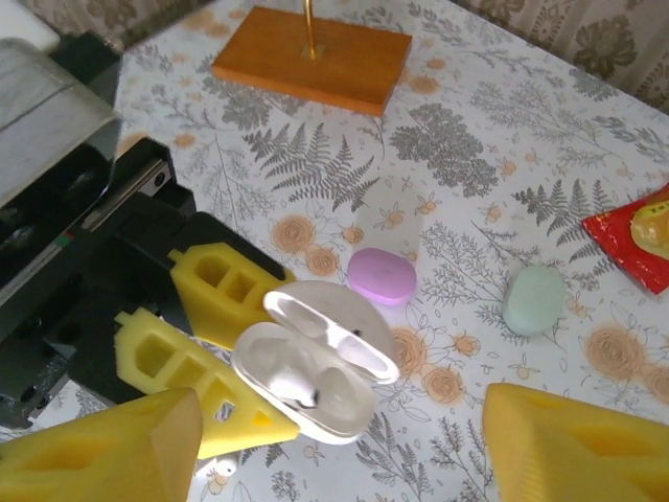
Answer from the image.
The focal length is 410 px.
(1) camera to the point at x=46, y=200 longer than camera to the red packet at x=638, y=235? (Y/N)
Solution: N
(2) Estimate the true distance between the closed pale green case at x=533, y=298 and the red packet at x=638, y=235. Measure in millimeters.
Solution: They're about 125 mm apart.
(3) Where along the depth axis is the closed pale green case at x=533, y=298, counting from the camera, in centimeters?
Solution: Roughly 32.6 cm.
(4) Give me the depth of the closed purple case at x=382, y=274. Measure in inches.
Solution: 13.4 in.
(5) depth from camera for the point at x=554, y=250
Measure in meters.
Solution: Its depth is about 0.371 m.
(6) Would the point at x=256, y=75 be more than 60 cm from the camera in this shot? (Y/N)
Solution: N
